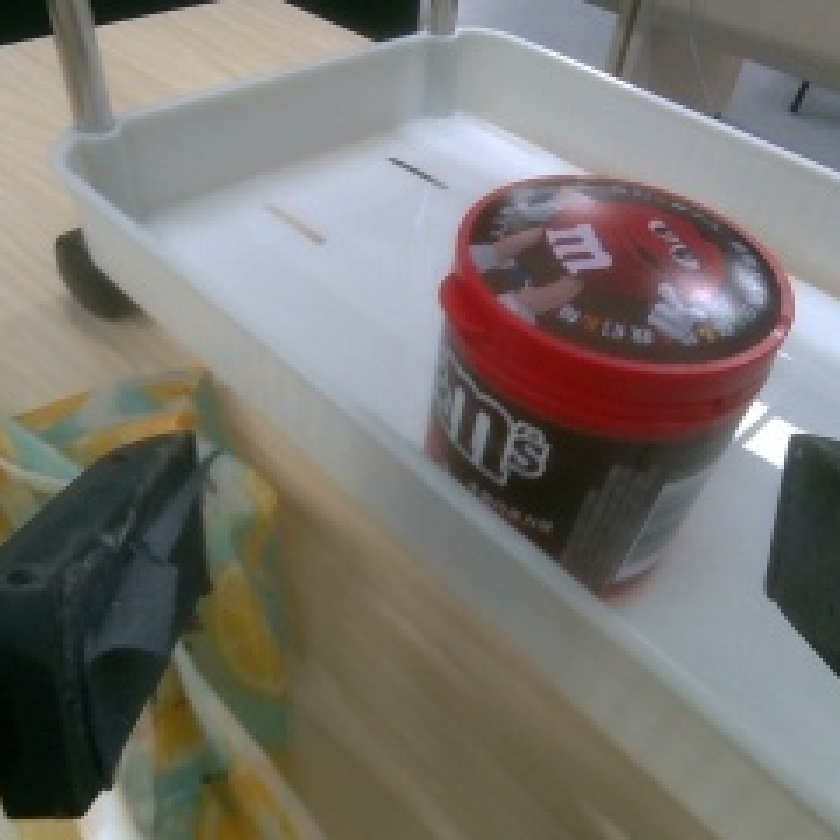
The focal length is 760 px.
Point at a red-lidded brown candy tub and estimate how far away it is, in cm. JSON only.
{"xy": [600, 376], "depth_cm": 12.4}
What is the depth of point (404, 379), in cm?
23.0
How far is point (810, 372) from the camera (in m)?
0.238
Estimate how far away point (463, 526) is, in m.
0.149
